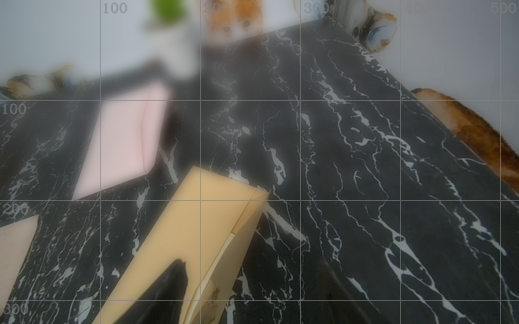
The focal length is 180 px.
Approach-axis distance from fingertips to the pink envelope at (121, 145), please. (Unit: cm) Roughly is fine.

21 cm

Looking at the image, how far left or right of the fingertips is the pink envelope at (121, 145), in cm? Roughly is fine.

21 cm to the left

